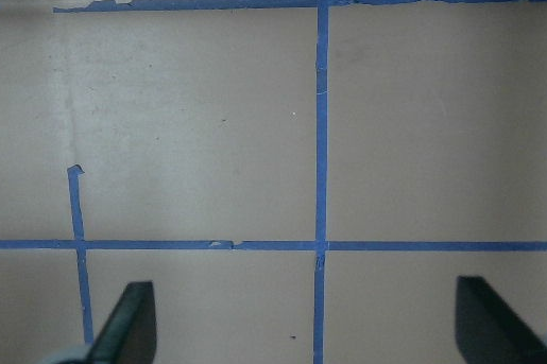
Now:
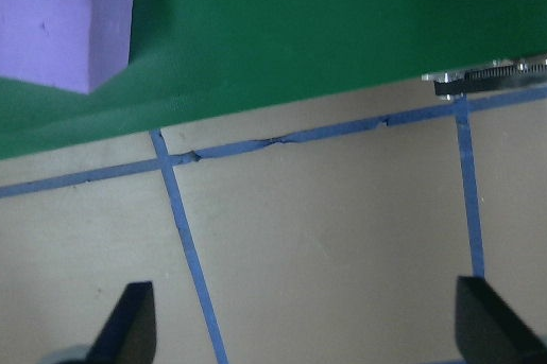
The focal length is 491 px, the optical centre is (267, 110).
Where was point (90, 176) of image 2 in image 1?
[250, 2]
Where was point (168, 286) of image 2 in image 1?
[291, 124]
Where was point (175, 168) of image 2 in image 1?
[331, 8]
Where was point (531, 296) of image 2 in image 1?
out of view
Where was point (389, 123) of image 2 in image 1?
out of view
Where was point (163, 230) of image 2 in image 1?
[302, 68]
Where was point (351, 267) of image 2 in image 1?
[464, 132]
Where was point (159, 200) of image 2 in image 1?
[308, 36]
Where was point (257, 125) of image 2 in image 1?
out of view
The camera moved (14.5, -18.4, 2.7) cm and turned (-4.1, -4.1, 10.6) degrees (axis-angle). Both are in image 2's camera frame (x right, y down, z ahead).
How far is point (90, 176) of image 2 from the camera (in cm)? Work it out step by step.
In image 1: (250, 2)
Lens distortion: small
Without the rotation = (250, 2) rotated by (4.1, 4.1, -10.6) degrees = (262, -33)
Shift in y = -33 - 176 = -209 px
Pixels from centre = -33 - 110 = -143 px
Depth = (focal length * move down - pixels from centre * move ahead) / shift = (491 * (-18.4) - (-143) * 2.7) / (-209) = (-9034.4 - (-386.1)) / (-209) = -8648.3 / (-209) = 41.4 cm
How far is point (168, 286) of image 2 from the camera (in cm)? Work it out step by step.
In image 1: (291, 124)
Lens distortion: small
Without the rotation = (291, 124) rotated by (4.1, 4.1, -10.6) degrees = (325, 81)
Shift in y = 81 - 286 = -205 px
Pixels from centre = 81 - 110 = -29 px
Depth = (focal length * move down - pixels from centre * move ahead) / shift = (491 * (-18.4) - (-29) * 2.7) / (-205) = (-9034.4 - (-78.3)) / (-205) = -8956.1 / (-205) = 43.7 cm
